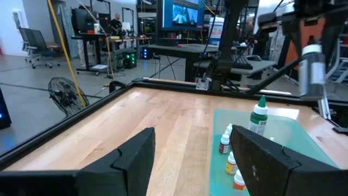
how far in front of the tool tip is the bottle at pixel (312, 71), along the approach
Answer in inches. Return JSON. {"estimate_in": 8.2}
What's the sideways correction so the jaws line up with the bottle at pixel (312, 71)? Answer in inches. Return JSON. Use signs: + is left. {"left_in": -9.1}
